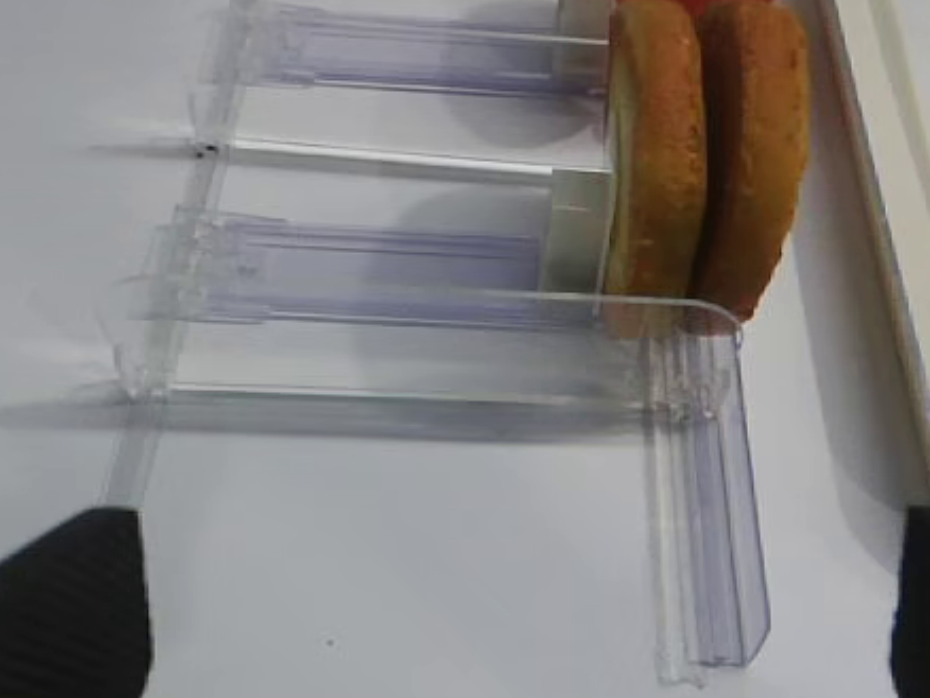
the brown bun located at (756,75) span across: 2.5cm
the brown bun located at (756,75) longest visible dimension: 8.5cm
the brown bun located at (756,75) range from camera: 26.3cm
